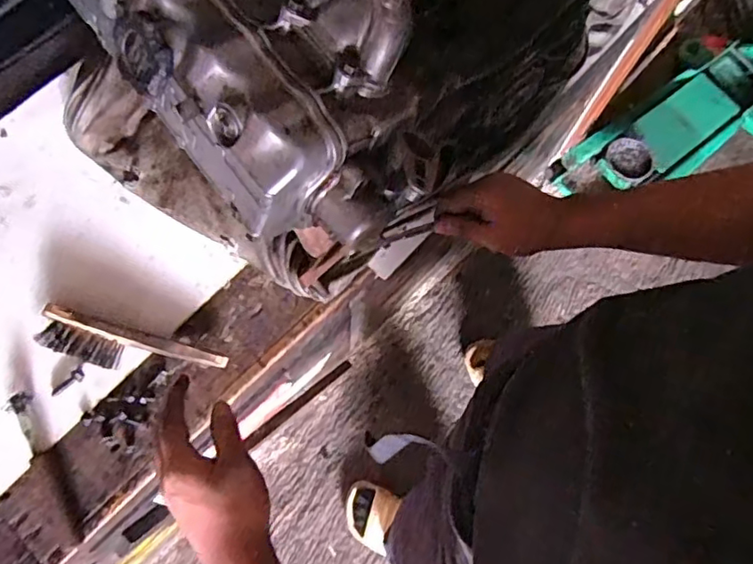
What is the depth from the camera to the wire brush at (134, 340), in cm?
66.5
